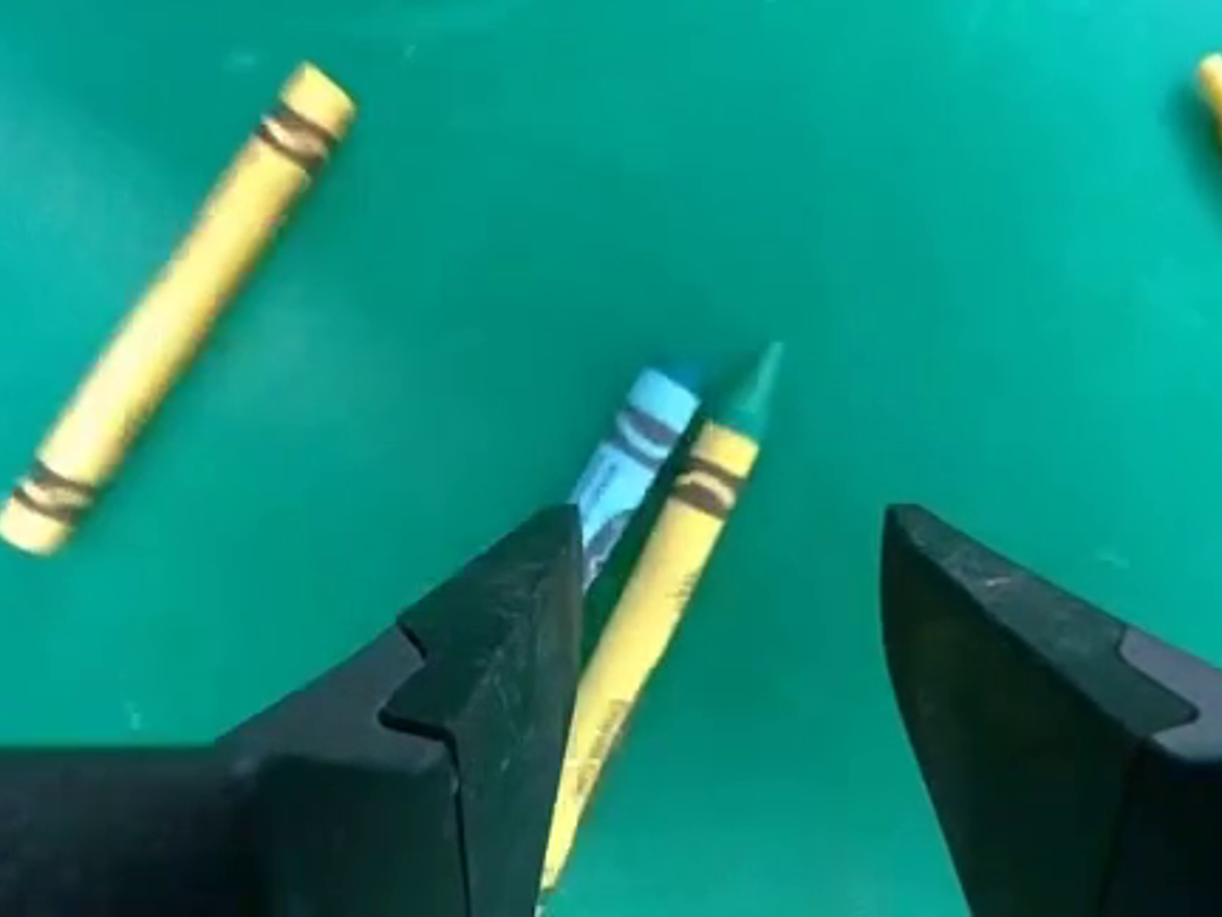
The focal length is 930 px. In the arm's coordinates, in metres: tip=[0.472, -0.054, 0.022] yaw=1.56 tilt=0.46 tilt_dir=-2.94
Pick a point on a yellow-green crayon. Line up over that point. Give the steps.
Yellow-green crayon: pixel (663, 578)
Spot straight below the gripper: (749, 546)
Offset right in the image ≈ -0.011 m
Offset up in the image ≈ -0.003 m
Image right, in the arm's axes = (cos(yaw), sin(yaw)) = (cos(1.56), sin(1.56)) = (0.011, 1.000)
Image up, in the arm's axes = (-sin(yaw), cos(yaw)) = (-1.000, 0.011)
Move = offset right * image right + offset up * image up = -0.011 * (0.011, 1.000) + (-0.003) * (-1.000, 0.011) = (0.003, -0.011) m
Target = tip + move = (0.472, -0.054) + (0.003, -0.011) = (0.475, -0.065) m
Length of the move = sqrt(0.003^2 + (-0.011)^2) = 0.011 m
Already lined up (within 0.02 m)? 0.011 < 0.02, so yes
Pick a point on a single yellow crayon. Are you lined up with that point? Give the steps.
Single yellow crayon: pixel (173, 309)
Spot straight below the gripper: (749, 546)
Offset right in the image ≈ -0.082 m
Offset up in the image ≈ 0.034 m
Image right, in the arm's axes = (cos(yaw), sin(yaw)) = (cos(1.56), sin(1.56)) = (0.011, 1.000)
Image up, in the arm's axes = (-sin(yaw), cos(yaw)) = (-1.000, 0.011)
Move = offset right * image right + offset up * image up = -0.082 * (0.011, 1.000) + 0.034 * (-1.000, 0.011) = (-0.035, -0.082) m
Target = tip + move = (0.472, -0.054) + (-0.035, -0.082) = (0.437, -0.136) m
Length of the move = sqrt((-0.035)^2 + (-0.082)^2) = 0.089 m
Lined up (within 0.02 m)? 0.089 >= 0.02, so no
